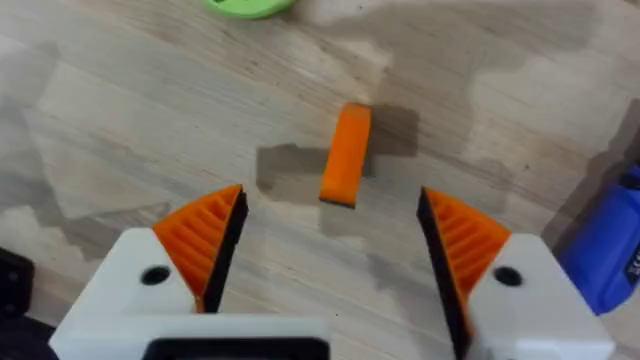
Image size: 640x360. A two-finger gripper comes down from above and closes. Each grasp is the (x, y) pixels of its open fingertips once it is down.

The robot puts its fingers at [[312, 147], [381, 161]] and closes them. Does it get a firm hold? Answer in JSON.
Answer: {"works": true}

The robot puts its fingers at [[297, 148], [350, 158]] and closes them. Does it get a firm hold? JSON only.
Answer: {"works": false, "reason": "finger_hits_object"}

